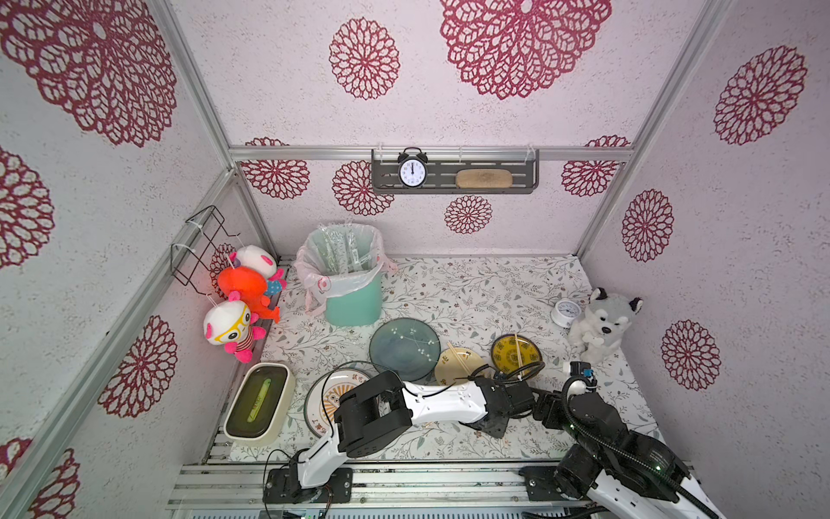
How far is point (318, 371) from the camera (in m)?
0.943
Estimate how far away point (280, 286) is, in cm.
107.8
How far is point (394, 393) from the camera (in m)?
0.522
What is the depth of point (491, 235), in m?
1.221
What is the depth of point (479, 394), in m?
0.597
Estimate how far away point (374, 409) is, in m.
0.523
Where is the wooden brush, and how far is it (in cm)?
(464, 178), 92.6 cm
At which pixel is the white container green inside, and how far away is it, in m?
(260, 384), 0.866 m
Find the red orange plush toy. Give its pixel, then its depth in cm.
(240, 281), 91.3 cm
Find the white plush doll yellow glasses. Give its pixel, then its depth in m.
(238, 333), 0.836 m
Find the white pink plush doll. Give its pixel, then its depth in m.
(256, 257), 0.954 m
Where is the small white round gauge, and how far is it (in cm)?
(565, 310), 103.1 cm
